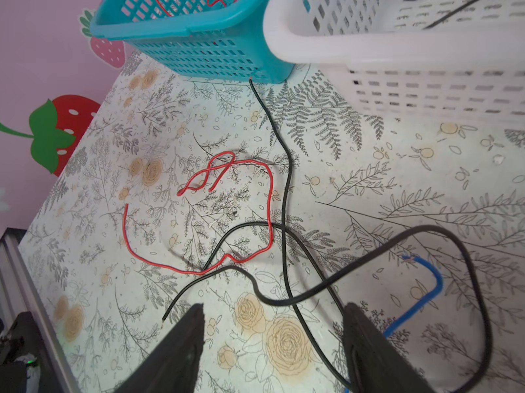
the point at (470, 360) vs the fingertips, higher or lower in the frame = Lower.
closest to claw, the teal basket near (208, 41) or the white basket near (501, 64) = The white basket.
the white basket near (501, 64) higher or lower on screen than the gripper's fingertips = Higher.
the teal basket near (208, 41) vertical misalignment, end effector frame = Up: 0.111 m.
